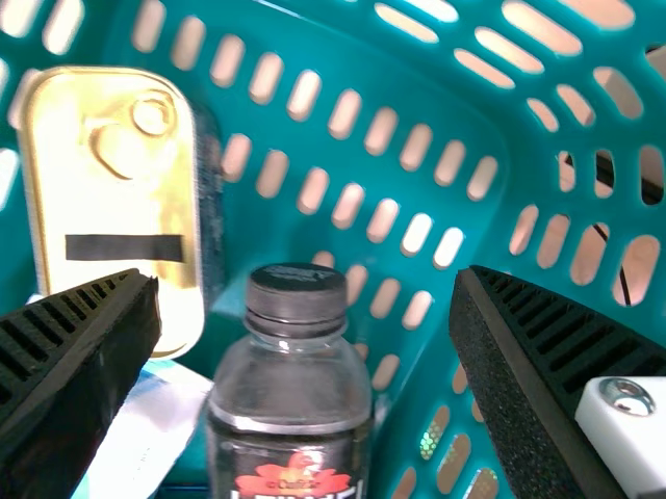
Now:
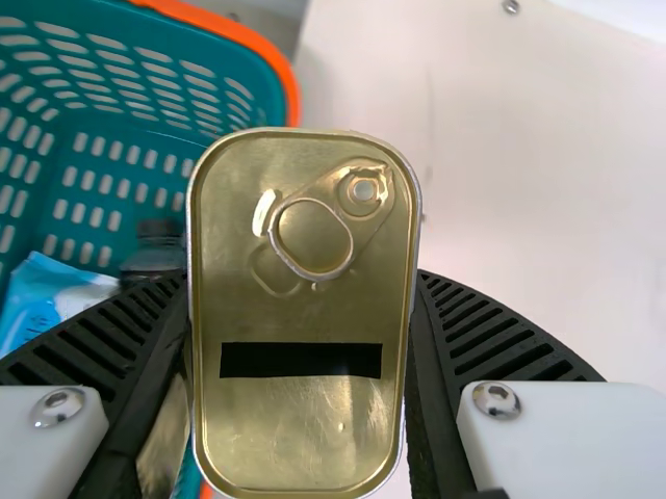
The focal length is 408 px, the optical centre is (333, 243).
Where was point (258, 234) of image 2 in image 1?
moved
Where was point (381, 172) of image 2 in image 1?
moved
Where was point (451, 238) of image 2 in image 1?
out of view
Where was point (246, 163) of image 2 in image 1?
moved
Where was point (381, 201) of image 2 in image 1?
moved
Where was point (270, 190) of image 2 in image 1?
moved
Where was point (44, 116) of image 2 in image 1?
out of view
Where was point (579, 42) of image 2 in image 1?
out of view
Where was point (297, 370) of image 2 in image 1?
moved
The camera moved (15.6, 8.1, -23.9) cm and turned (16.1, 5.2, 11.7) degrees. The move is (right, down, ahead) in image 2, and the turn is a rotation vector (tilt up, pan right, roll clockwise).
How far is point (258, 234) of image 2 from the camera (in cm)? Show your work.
Same point in image 1: it moved, so can't triangulate
Depth by eye ≈ 10.0 cm
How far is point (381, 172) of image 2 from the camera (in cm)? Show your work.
Same point in image 1: it moved, so can't triangulate
Depth by eye ≈ 10.0 cm
